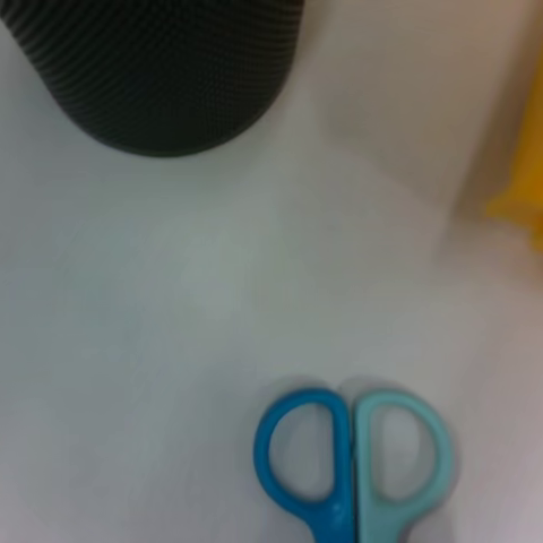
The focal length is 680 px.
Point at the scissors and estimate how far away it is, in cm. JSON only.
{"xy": [384, 519], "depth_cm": 18.5}
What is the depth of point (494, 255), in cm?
19.7
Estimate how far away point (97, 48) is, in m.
0.136
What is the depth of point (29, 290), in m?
0.201
